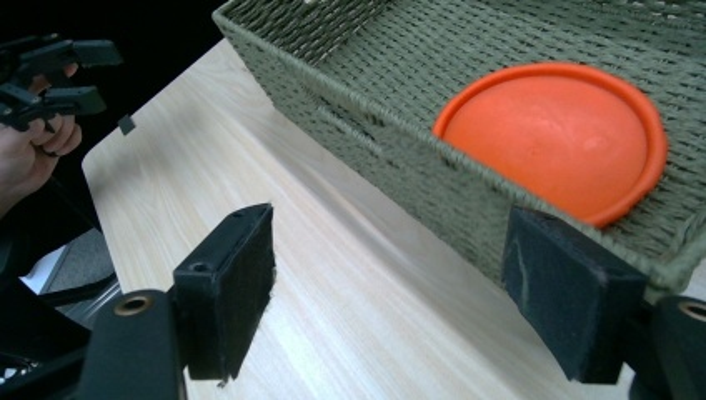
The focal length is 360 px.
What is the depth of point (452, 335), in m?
0.234
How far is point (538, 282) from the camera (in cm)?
8.8
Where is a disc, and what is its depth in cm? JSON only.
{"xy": [550, 139], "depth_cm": 25.8}
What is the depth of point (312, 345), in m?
0.266
